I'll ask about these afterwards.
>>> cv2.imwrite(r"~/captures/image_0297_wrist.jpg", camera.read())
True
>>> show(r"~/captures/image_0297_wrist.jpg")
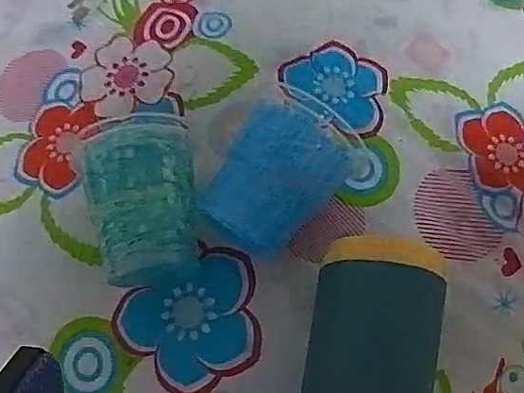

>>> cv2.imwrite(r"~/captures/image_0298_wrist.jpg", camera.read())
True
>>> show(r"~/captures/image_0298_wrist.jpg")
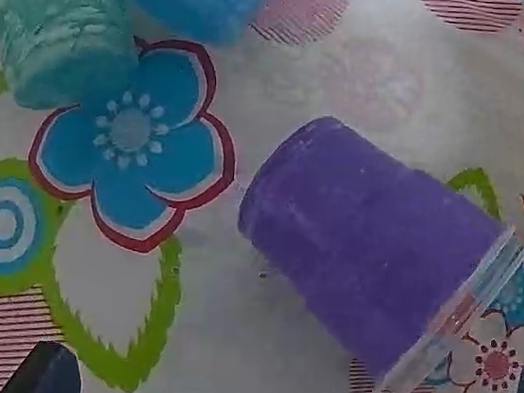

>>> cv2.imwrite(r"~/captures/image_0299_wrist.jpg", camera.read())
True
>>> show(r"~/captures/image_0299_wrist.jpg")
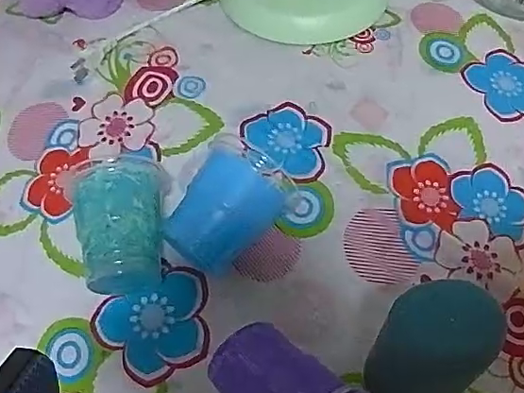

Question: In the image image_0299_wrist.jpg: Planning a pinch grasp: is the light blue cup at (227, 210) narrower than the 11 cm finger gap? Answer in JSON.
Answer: {"value": true}

